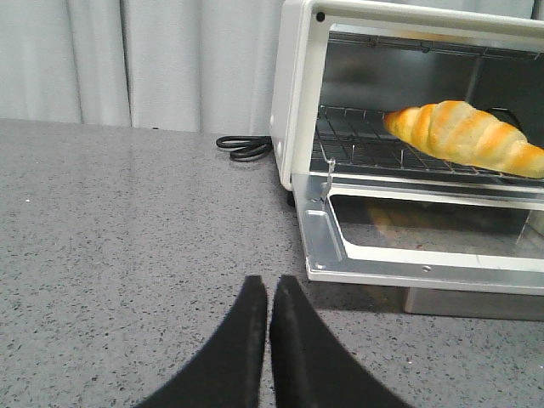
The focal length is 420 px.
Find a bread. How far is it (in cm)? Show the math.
Pixel: (450, 131)
Endpoints: (459, 163), (474, 108)
Span in the image = √((474 - 459)² + (163 - 108)²) = 57 px
True span ≈ 5.4 cm
Distance from the camera = focal length · true span / span in the image = 420 · 5.4 / 57 = 39.8 cm
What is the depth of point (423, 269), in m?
0.291
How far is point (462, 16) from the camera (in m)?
0.355
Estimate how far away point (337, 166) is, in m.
0.444
